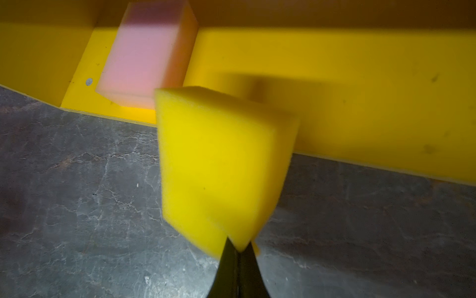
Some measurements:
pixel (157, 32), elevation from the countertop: 4.3 centimetres
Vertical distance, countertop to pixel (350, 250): 0.0 centimetres
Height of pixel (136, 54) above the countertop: 4.3 centimetres
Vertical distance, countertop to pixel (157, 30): 4.3 centimetres
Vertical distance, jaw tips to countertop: 5.2 centimetres
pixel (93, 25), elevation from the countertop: 1.5 centimetres
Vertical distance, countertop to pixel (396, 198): 0.0 centimetres
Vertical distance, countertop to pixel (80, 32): 2.4 centimetres
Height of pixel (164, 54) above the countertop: 4.3 centimetres
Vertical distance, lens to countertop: 15.3 centimetres
